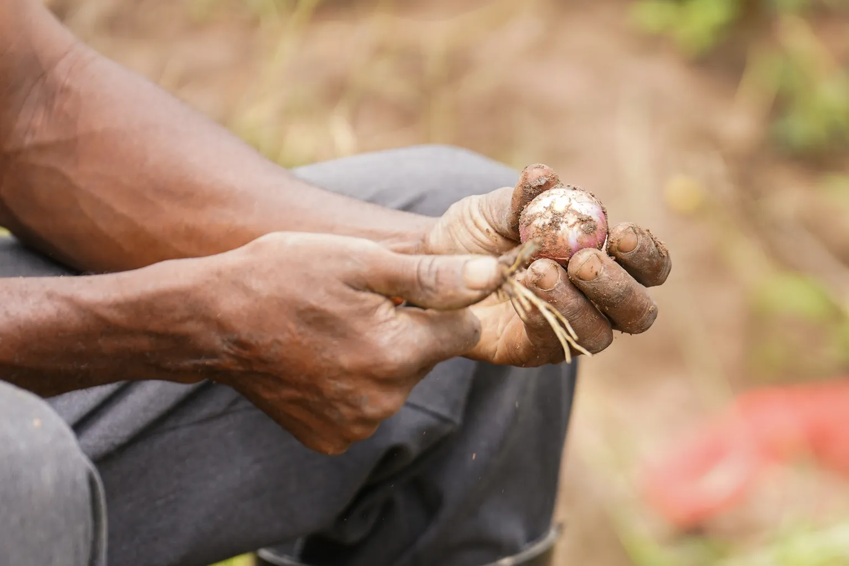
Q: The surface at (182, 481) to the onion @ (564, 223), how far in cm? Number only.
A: 23.6
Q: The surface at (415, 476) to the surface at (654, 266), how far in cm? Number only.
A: 19.4
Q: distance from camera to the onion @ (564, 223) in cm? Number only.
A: 70.5
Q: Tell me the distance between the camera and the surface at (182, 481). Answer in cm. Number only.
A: 71.5
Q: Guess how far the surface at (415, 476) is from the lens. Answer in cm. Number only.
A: 77.9
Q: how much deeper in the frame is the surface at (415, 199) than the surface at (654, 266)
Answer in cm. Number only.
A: 13.3
